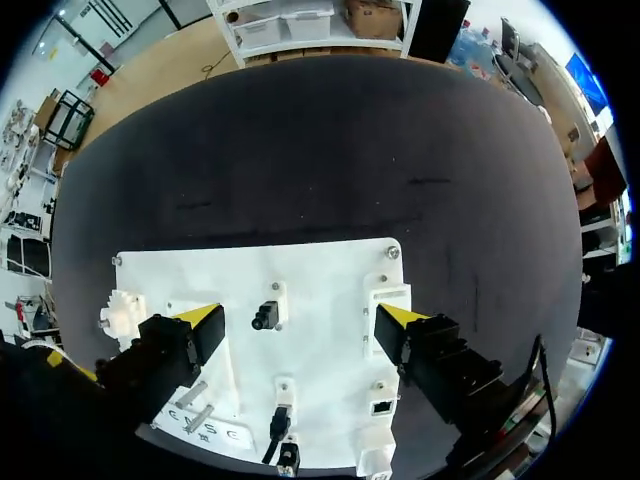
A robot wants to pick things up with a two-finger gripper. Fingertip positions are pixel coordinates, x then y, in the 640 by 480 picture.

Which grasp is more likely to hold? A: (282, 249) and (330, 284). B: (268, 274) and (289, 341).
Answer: B

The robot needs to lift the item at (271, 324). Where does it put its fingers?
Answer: [[252, 306], [296, 308]]

